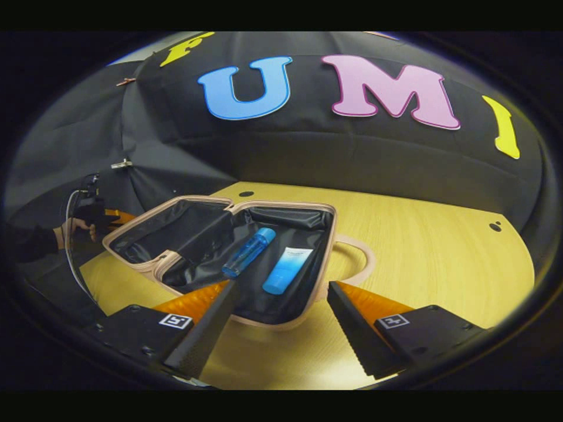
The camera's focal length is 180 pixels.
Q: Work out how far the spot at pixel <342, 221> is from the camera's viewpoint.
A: It's roughly 43.1 cm from the lens.
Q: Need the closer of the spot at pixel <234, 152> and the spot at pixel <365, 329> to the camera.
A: Closer: the spot at pixel <365, 329>
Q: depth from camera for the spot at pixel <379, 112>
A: Somewhere near 34.2 cm.
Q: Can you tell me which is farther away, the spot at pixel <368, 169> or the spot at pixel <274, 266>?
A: That's the spot at pixel <368, 169>.
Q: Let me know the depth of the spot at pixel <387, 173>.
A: Approximately 47.9 cm.
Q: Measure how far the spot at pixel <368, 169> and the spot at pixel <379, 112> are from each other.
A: That's roughly 22.8 cm.
